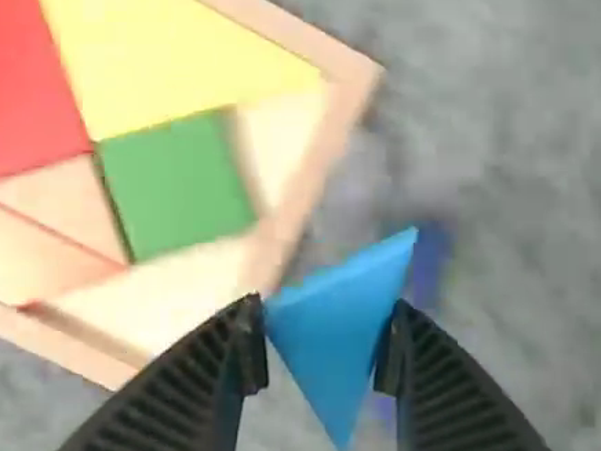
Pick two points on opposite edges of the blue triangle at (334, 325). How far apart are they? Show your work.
Real size ≈ 2.4 cm
Opposite edges: (265, 302), (378, 340)
Size in the image = √((378 − 265)² + (340 − 302)²) = 119 px
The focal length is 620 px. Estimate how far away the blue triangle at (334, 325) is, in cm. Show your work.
Distance from the camera = focal length × real size ÷ size in the image = 620 × 2.4 ÷ 119 = 12.5 cm
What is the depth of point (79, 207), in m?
0.18
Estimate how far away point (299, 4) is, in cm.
18.7
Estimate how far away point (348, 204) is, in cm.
19.3
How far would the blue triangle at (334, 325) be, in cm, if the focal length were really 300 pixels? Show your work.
Distance from the camera = focal length × real size ÷ size in the image = 300 × 2.4 ÷ 119 = 6.1 cm
